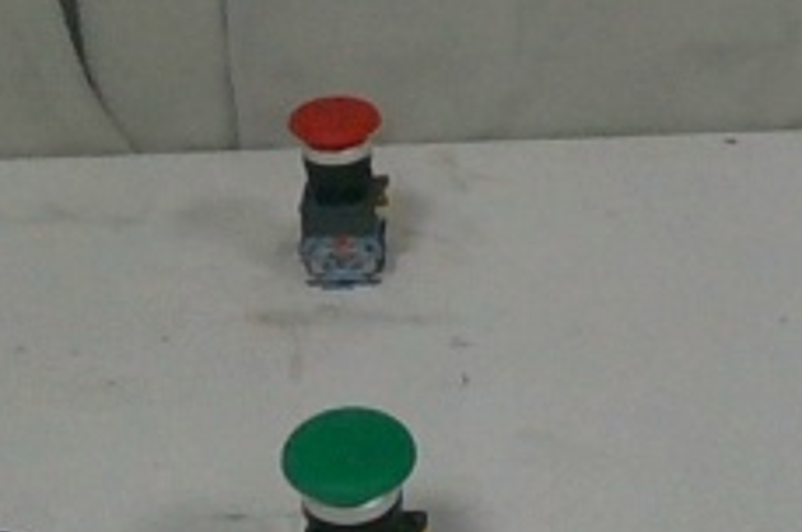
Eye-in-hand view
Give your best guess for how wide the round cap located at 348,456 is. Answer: 3.5 cm
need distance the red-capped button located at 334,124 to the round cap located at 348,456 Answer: 21.5 cm
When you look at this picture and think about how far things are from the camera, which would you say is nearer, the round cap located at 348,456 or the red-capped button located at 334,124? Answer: The round cap
